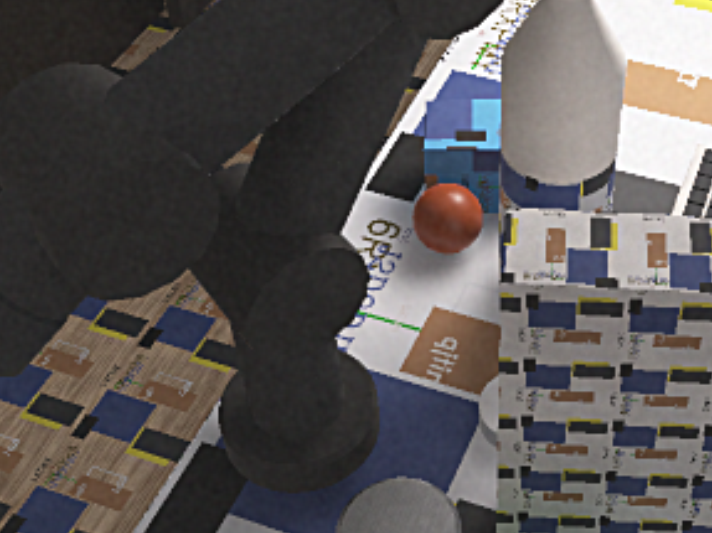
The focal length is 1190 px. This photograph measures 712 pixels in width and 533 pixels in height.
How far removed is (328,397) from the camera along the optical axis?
843mm

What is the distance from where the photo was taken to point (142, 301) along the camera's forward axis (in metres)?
2.201

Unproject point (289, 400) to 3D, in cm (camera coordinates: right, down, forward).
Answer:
(-4.5, 9.2, 82.5)

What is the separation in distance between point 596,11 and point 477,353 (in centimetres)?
29.7

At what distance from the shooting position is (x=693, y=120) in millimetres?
1114

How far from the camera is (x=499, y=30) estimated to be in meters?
1.230

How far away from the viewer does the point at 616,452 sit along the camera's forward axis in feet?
2.289

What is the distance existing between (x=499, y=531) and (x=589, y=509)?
0.217ft

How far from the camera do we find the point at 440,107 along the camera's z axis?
1034 mm

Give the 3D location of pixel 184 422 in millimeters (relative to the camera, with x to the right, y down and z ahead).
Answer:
(-279, 257, 2009)

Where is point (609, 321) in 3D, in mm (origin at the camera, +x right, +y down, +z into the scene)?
(132, 29, 612)

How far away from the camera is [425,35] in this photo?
65.4cm

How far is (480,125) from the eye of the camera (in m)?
1.015

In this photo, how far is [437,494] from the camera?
0.817m
